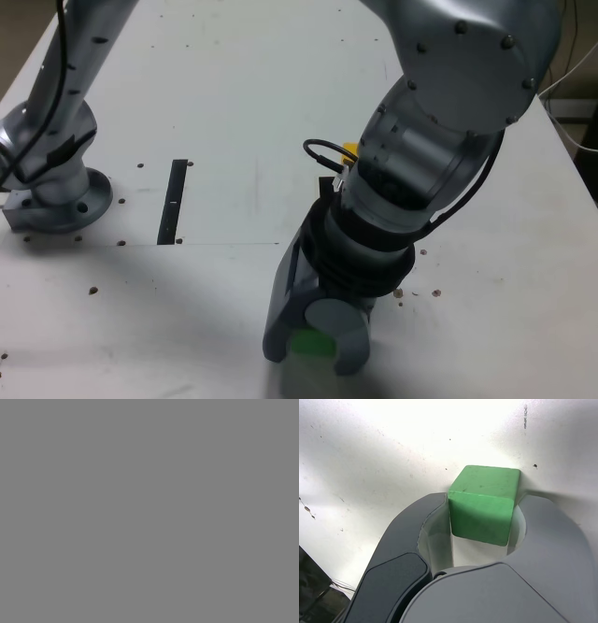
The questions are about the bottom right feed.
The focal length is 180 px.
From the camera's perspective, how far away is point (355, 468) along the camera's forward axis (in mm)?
193

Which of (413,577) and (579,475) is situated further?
(579,475)

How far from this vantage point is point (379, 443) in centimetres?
16.1

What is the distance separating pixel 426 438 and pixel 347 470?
0.11 m

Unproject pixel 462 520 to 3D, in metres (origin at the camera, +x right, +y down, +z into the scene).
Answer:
(0.010, 0.006, 0.116)

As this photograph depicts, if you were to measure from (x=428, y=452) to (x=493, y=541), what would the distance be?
87mm

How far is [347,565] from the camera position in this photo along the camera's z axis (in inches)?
15.13

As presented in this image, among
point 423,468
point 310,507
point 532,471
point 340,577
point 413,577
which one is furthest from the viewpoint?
point 340,577

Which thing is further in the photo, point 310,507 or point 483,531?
point 310,507

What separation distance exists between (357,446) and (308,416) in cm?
5.6

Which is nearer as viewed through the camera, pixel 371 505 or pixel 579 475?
pixel 579 475

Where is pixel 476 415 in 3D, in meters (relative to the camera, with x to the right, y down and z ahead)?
(0.019, -0.063, 0.118)

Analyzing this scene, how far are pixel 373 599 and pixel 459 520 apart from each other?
69 mm

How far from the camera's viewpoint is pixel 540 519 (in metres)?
0.08

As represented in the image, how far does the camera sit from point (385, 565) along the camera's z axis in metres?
0.07

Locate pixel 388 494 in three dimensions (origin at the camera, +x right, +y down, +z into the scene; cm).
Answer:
(-6.3, -1.8, 19.7)

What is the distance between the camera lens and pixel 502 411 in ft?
0.37

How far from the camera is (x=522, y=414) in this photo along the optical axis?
0.357ft

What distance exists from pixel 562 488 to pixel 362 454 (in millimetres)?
175

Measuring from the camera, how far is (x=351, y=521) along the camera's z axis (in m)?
0.26

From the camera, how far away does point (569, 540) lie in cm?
7.0

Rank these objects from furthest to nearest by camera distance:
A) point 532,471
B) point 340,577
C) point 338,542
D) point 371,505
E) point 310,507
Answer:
point 340,577 → point 338,542 → point 310,507 → point 371,505 → point 532,471

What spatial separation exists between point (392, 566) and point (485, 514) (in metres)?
0.06
